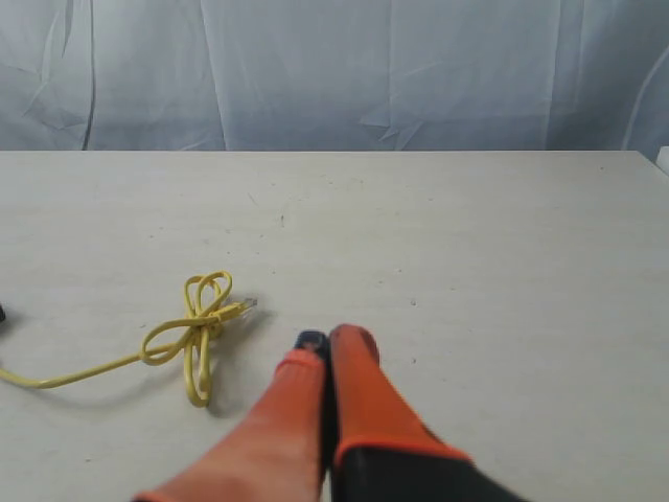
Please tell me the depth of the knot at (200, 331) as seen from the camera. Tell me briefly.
It's 0.367 m away.
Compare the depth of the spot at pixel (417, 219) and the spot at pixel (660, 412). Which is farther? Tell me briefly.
The spot at pixel (417, 219), it's more distant.
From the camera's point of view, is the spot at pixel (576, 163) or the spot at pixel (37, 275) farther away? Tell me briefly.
Farther: the spot at pixel (576, 163)
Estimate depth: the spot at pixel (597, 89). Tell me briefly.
That's 0.704 m.
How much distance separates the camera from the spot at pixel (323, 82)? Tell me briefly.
I'd estimate 0.721 m.
